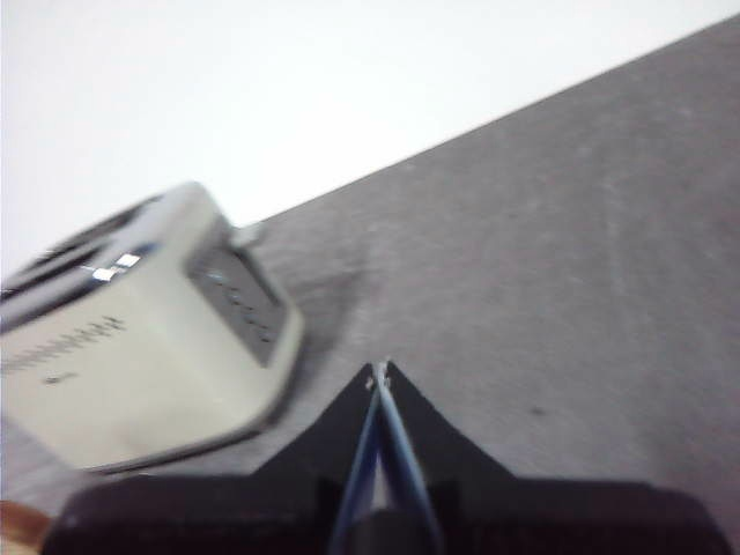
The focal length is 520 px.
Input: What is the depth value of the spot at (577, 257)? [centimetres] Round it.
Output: 41 centimetres or so.
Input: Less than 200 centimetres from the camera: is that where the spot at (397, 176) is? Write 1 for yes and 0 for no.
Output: 1
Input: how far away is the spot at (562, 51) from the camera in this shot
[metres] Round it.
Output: The depth is 0.66 metres.
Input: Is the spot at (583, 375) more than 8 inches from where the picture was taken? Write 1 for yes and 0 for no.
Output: 1
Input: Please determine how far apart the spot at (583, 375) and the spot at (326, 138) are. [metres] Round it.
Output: About 0.55 metres.
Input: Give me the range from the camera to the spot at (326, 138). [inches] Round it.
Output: About 30 inches.
